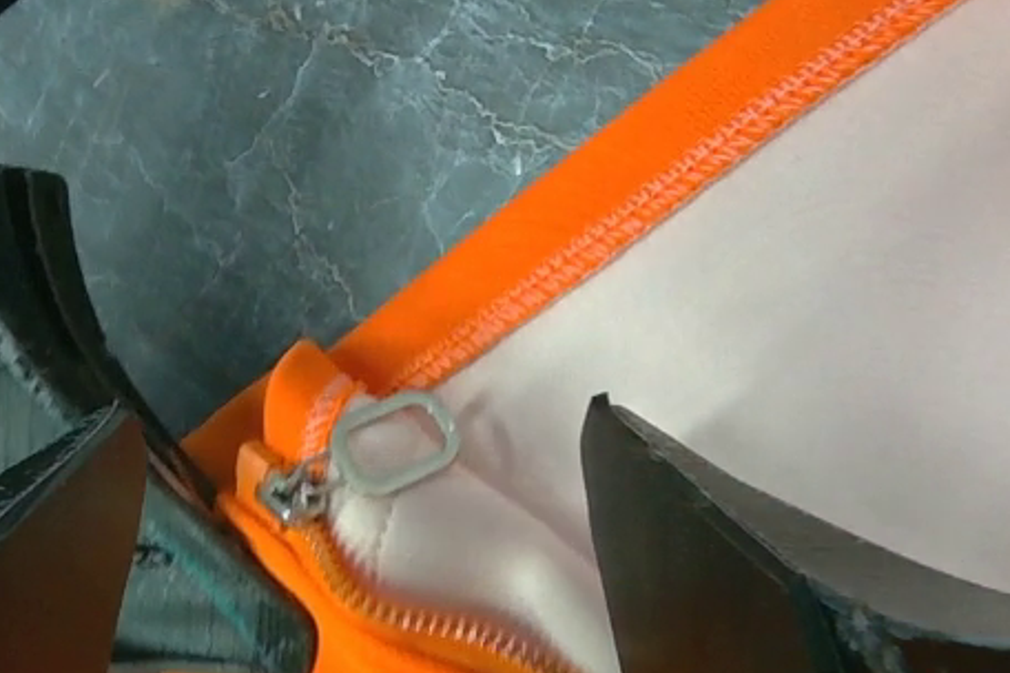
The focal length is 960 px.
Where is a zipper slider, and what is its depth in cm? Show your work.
Location: (295, 490)
Edge pixels: (265, 504), (449, 412)
Apparent size = √((449 - 265)² + (504 - 412)²) = 206 px
Physical size ≈ 3.9 cm
Depth = focal length · physical size / apparent size = 960 · 3.9 / 206 = 18.2 cm
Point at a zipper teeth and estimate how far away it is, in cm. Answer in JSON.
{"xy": [444, 625], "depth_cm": 16.6}
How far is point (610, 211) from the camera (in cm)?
17.6
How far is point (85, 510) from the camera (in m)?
0.120
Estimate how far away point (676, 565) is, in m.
0.107
